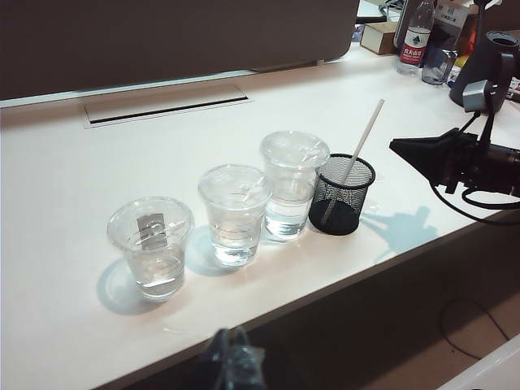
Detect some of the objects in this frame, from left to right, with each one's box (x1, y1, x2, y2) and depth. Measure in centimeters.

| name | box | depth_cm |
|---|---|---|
| clear plastic cup | [107, 197, 193, 301] | 43.0 |
| clear plastic cup | [198, 165, 272, 266] | 46.1 |
| clear plastic cup | [260, 131, 330, 240] | 48.3 |
| black mesh pen holder | [309, 154, 375, 236] | 56.1 |
| cardboard box | [360, 22, 397, 55] | 128.6 |
| plastic water bottle | [397, 0, 435, 76] | 110.8 |
| clear glass mug | [422, 47, 457, 85] | 109.7 |

